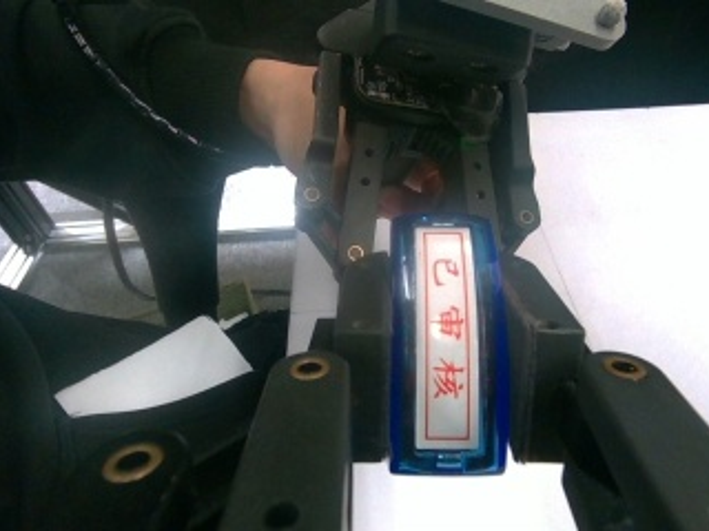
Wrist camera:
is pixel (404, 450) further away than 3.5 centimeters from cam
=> Yes
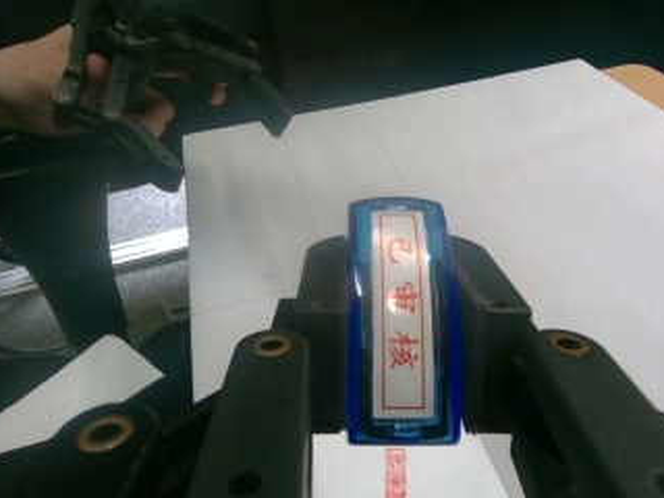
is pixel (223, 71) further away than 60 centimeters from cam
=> No
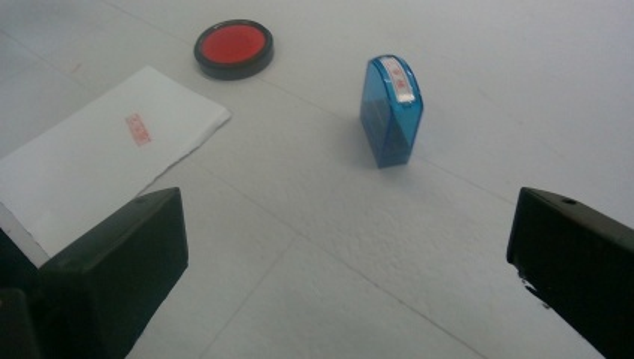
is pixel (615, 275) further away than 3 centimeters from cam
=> Yes
